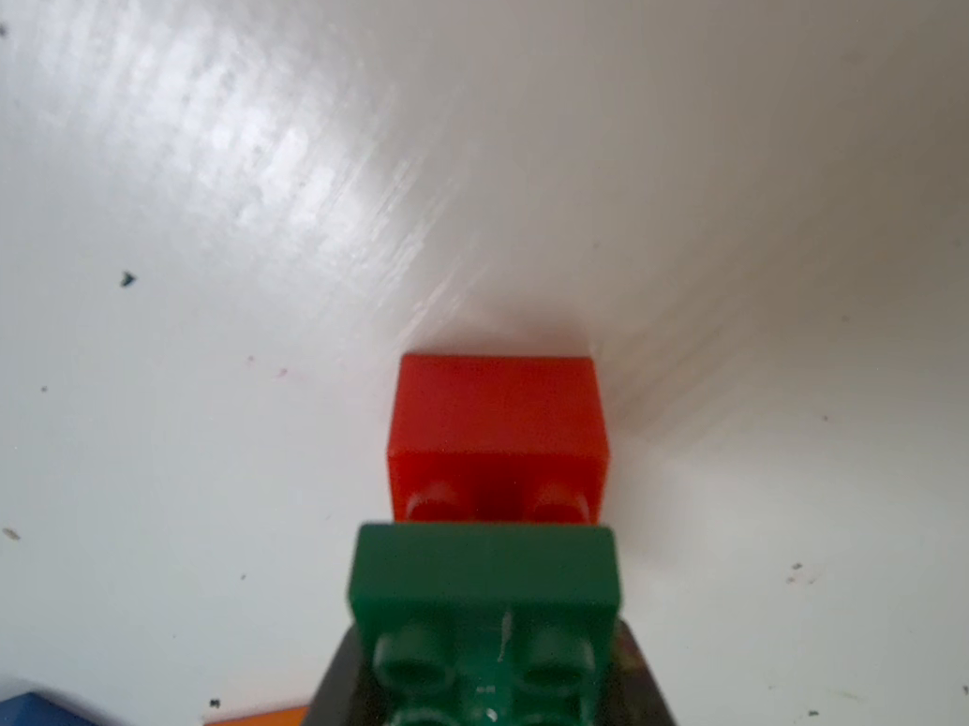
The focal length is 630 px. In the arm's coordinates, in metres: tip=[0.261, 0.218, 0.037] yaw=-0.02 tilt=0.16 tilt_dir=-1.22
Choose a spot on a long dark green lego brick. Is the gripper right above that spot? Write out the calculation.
Long dark green lego brick: at (483, 608)
Where the gripper would land: (481, 669)
Error right in the image: about 0.000 m
Error up in the image: about 0.027 m
Image right, in the arm's axes = (cos(yaw), sin(yaw)) = (cos(-0.02), sin(-0.02)) = (1.000, -0.020)
Image up, in the arm's axes = (-sin(yaw), cos(yaw)) = (0.020, 1.000)
Move = error right * image right + error up * image up = 0.000 * (1.000, -0.020) + 0.027 * (0.020, 1.000) = (0.001, 0.027) m
Target = tip + move = (0.261, 0.218) + (0.001, 0.027) = (0.262, 0.245) m
Distance to move = sqrt(0.001^2 + 0.027^2) = 0.027 m
Lined up (within 0.02 m)? 0.027 >= 0.02, so no
